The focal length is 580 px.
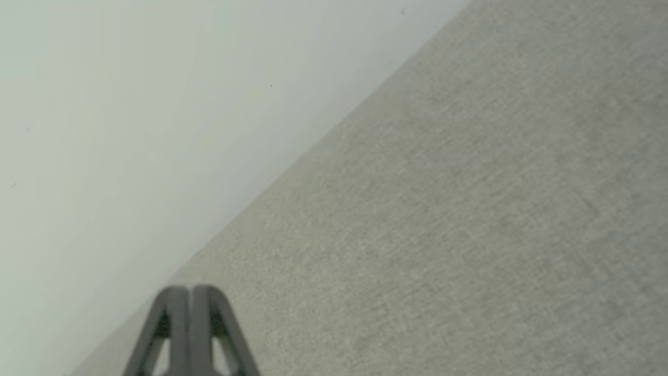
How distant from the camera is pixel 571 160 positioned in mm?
267

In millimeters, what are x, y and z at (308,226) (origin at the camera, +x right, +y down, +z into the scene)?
(-17, 25, 385)

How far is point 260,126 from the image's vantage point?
646mm

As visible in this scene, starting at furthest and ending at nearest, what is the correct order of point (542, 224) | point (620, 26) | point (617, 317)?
1. point (620, 26)
2. point (542, 224)
3. point (617, 317)

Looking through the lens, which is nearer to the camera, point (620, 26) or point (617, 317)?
point (617, 317)

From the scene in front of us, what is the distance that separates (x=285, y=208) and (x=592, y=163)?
0.712 feet

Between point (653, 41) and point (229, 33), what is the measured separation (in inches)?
15.74

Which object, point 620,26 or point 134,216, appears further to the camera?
point 134,216

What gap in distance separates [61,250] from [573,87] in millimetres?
606

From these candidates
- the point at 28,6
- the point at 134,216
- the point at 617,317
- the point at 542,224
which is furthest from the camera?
the point at 134,216

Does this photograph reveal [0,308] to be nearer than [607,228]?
No

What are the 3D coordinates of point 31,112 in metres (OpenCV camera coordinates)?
(-0.330, -0.089, 0.601)

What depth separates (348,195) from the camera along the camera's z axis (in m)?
0.371

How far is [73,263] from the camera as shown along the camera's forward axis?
701 millimetres

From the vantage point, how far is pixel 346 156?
0.412m

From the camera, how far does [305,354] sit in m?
0.296

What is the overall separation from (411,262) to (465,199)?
0.123ft

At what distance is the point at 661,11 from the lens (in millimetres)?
292

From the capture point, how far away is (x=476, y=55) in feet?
1.239

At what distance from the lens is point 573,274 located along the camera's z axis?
0.230 m

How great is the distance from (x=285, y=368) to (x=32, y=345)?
2.087ft

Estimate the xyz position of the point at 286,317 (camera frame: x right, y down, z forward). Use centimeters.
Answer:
(-2.5, 7.3, 32.8)

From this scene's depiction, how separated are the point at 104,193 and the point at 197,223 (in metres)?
0.118
